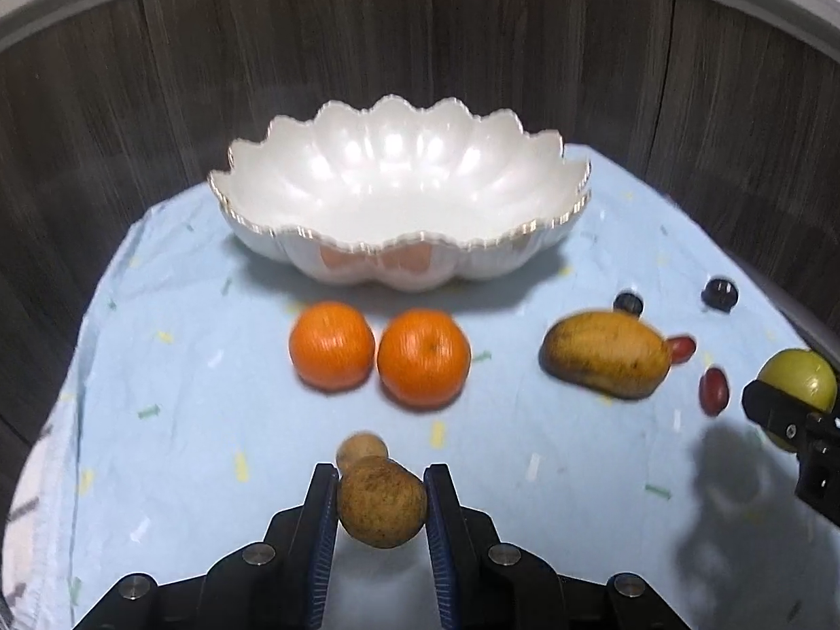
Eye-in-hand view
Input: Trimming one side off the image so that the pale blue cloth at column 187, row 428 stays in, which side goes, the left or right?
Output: Right.
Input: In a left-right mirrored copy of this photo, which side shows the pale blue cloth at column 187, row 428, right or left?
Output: Right.
